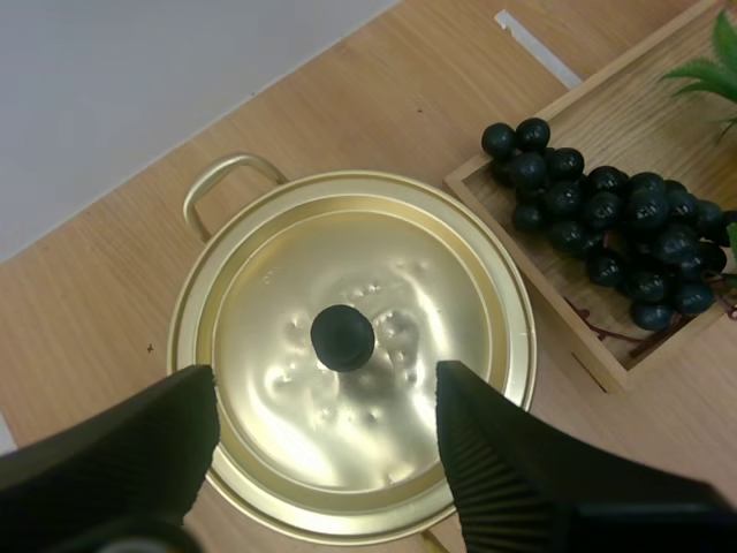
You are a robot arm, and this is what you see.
Straight-line distance, the surface at column 577, row 477 to the surface at column 647, row 69: 0.343 m.
The surface at column 647, row 69 is at a depth of 0.310 m.
The photo places the surface at column 698, row 75 at a depth of 0.270 m.
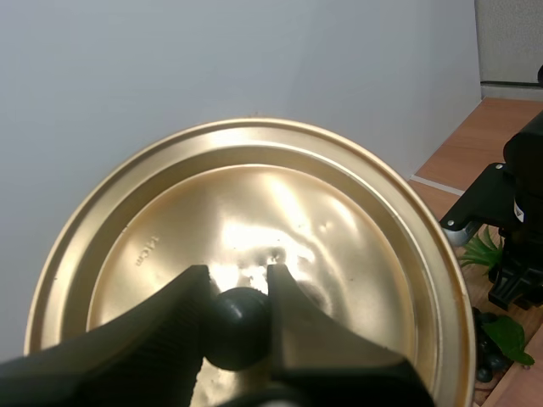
Straight-line distance, the surface at column 343, row 225 to the surface at column 517, row 351: 0.358 m.
The surface at column 530, row 212 is at a depth of 0.298 m.
The photo places the surface at column 71, row 137 at a depth of 0.303 m.
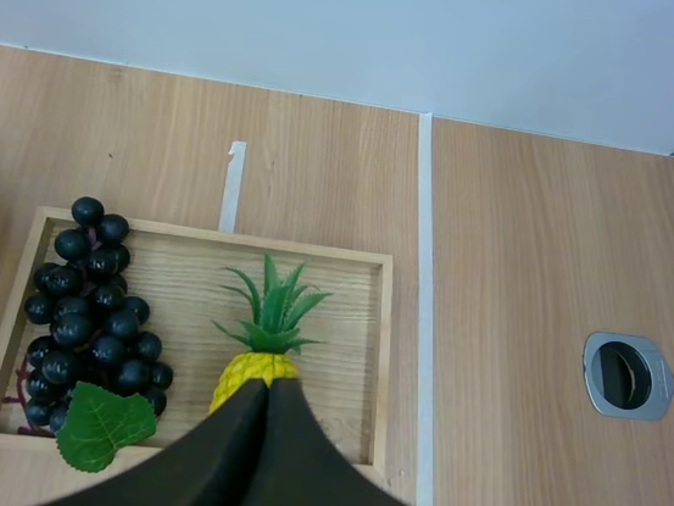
Straight-line distance, the surface at column 87, row 71 to the surface at column 40, row 238: 0.165 m.
The surface at column 40, row 238 is at a depth of 0.324 m.
The photo places the surface at column 568, row 12 at a depth of 0.335 m.
